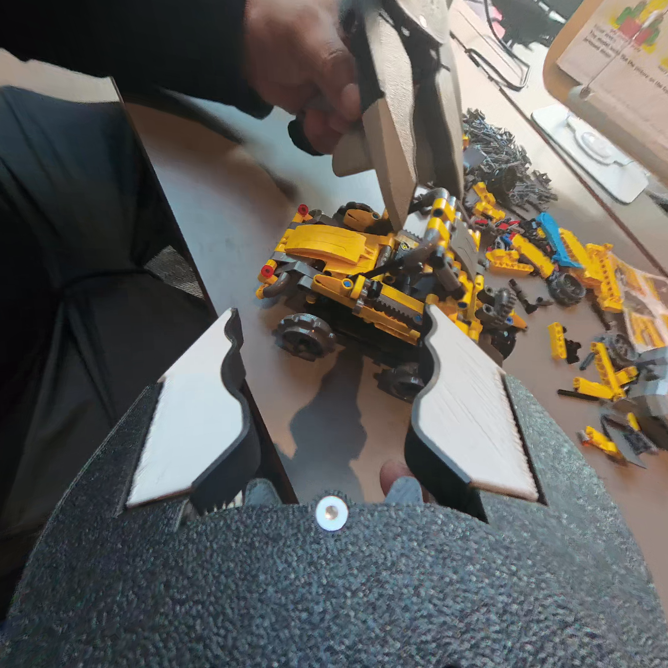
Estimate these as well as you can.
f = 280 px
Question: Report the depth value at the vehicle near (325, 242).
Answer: Looks like 18.3 centimeters.

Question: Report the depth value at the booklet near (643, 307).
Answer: Looks like 35.0 centimeters.

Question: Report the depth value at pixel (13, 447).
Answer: Looks like 19.6 centimeters.

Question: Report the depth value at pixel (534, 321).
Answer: Looks like 28.5 centimeters.

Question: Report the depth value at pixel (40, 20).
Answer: Looks like 19.9 centimeters.

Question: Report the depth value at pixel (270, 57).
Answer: Looks like 19.5 centimeters.

